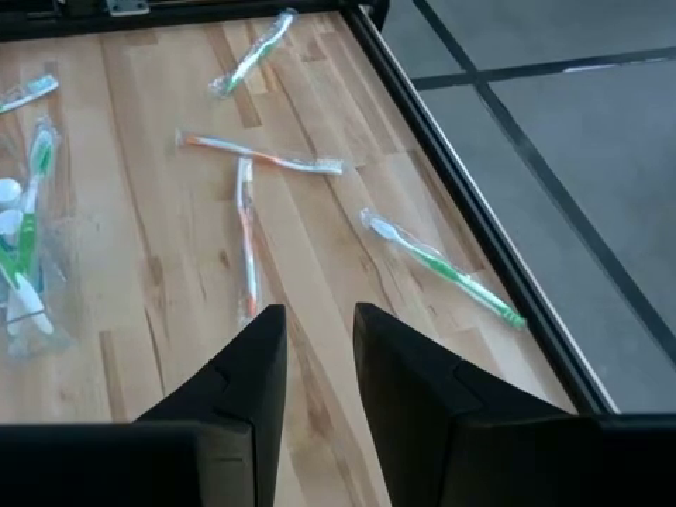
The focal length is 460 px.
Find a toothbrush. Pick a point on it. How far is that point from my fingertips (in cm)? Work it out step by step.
Where the fingertips would meet: pixel (328, 329), depth ≈ 10.9 cm
Toothbrush: pixel (430, 258), depth ≈ 47.6 cm
Ahead = object depth - fingertip depth = 47.6 - 10.9 = 36.7 cm
Right of the fingertips ≈ 14.1 cm
Down from the fingertips ≈ -1.1 cm
Straight-line distance = √(ahead² + right² + down²) = √(36.7² + 14.1² + (-1.1)²) = 39.3 cm
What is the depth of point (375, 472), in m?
0.381
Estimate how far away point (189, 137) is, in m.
0.528
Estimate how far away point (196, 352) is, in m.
0.411
